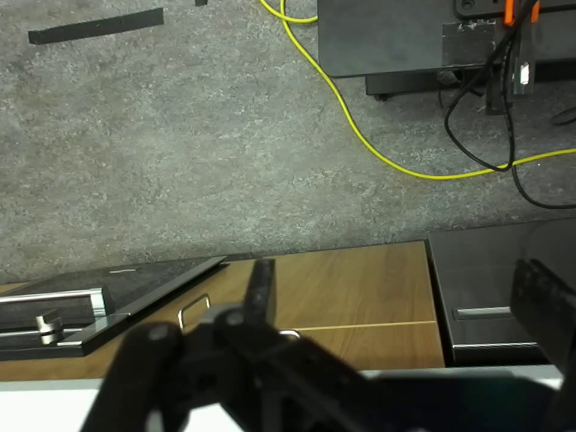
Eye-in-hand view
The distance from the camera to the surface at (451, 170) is 1.2 meters.
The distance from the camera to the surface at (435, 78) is 1.2 meters.
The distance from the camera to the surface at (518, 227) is 1.1 meters.
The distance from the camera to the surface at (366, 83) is 1.2 meters.
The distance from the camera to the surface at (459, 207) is 1.2 meters.
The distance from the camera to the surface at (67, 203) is 1.6 meters.
